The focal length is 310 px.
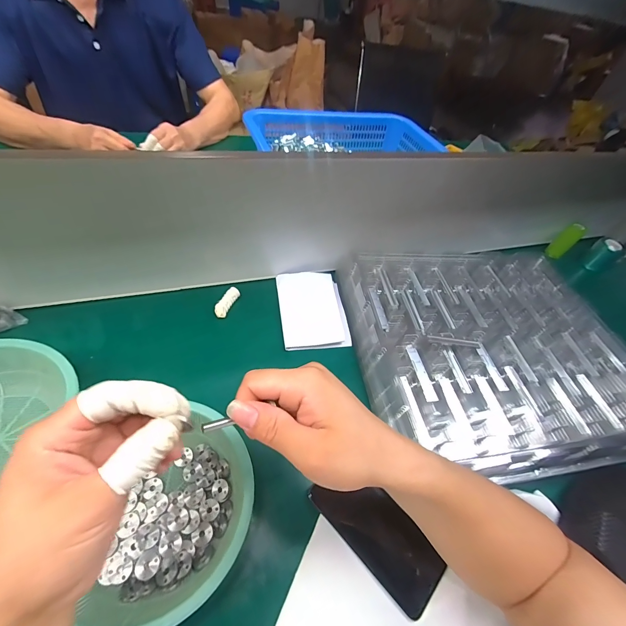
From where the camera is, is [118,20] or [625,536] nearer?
[625,536]

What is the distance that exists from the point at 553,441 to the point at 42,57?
1248mm

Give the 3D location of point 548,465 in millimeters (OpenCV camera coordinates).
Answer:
(285, 184, 373)

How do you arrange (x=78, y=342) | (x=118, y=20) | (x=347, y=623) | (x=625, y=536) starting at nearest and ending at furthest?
(x=347, y=623), (x=625, y=536), (x=78, y=342), (x=118, y=20)

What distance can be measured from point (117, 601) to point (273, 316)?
0.362m

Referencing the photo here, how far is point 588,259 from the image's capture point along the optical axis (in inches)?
30.09

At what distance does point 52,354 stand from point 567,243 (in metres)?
1.034

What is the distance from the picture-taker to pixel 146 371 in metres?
0.423

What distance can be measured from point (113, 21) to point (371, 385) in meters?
1.020

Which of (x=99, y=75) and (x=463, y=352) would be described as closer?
(x=463, y=352)

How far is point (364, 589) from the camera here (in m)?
0.314

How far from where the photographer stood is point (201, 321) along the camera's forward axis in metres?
0.489

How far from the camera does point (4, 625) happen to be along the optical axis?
0.470 feet

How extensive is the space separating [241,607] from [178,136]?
85.1 cm

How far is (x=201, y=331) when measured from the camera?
0.480 meters

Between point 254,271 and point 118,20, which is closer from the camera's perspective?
point 254,271

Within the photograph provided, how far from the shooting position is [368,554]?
0.330 meters

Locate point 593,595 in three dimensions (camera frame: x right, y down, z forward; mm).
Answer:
(216, 218, 238)

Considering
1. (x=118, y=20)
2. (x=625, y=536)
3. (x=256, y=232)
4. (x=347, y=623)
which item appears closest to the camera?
(x=347, y=623)

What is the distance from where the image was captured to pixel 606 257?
0.758 meters

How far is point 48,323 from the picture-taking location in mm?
456

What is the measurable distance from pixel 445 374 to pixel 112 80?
105.3 centimetres

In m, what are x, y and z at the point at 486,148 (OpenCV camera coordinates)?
(0.454, -0.431, 0.810)
